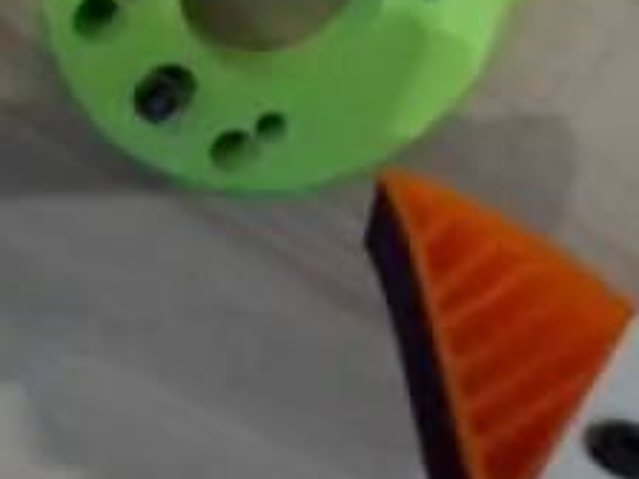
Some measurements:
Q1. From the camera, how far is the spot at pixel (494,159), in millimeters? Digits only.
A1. 248

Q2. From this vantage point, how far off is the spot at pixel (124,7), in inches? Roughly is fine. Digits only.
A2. 8

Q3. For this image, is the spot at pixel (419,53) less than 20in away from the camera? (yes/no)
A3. Yes

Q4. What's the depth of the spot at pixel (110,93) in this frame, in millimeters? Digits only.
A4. 200

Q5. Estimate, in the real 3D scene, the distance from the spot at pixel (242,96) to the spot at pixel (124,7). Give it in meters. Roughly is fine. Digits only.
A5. 0.03

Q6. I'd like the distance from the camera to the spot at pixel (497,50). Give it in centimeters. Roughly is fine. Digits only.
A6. 24

